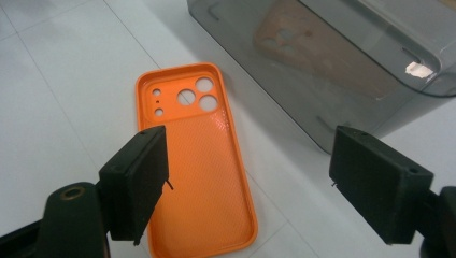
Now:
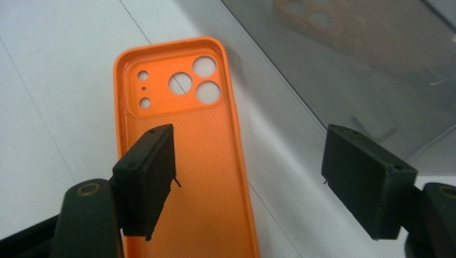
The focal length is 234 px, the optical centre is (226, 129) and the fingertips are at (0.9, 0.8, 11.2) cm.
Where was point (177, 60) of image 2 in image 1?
[183, 80]
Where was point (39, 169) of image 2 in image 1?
[69, 167]
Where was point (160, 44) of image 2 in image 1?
[170, 68]
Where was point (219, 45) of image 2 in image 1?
[216, 68]
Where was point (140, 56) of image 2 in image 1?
[155, 77]
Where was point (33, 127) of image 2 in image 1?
[65, 134]
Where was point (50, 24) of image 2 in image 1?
[80, 57]
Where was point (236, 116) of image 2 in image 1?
[232, 120]
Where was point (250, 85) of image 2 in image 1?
[240, 98]
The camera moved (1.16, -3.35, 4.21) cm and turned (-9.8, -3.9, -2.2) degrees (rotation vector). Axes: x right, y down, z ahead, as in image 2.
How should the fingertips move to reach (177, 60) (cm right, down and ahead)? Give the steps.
Match in image 1: (183, 80)
Lens distortion: small
Without the rotation = (183, 80) rotated by (9.8, 3.9, 2.2) degrees = (200, 36)
Shift in y = 36 - 60 = -24 px
Pixels from centre = 36 - 129 = -93 px
Depth = (focal length * move down - pixels from centre * move ahead) / shift = (234 * (-3.35) - (-93) * 4.21) / (-24) = (-783.9 - (-391.53)) / (-24) = -392.37 / (-24) = 16.3 cm
Right of the camera = (x - centre x) * depth / focal length = (177 - 226) * 16.3 / 234 = -3.4 cm
Down from the camera = (y - centre y) * depth / focal length = (60 - 129) * 16.3 / 234 = -4.8 cm
Offset = (right, down, depth) - fingertips = (-3.4, -4.8, 16.3) - (0.9, 0.8, 11.2) = (-4.3, -5.6, 5.1) cm
Would closing now pinch that exact spot? no
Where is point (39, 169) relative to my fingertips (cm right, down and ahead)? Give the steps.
Match in image 1: (69, 167)
Lens distortion: small
Without the rotation = (69, 167) rotated by (9.8, 3.9, 2.2) degrees = (92, 120)
Shift in x = 92 - 39 = 53 px
Pixels from centre = 92 - 226 = -134 px
Depth = (focal length * move right - pixels from centre * move ahead) / shift = (234 * 1.16 - (-134) * 4.21) / 53 = (271.44 - (-564.14)) / 53 = 835.58 / 53 = 15.8 cm
Right of the camera ≈ -12.8 cm
Down from the camera ≈ 2.7 cm
Offset = (right, down, depth) - fingertips = (-12.8, 2.7, 15.8) - (0.9, 0.8, 11.2) = (-13.7, 1.9, 4.6) cm
Would closing now pinch that exact spot? no
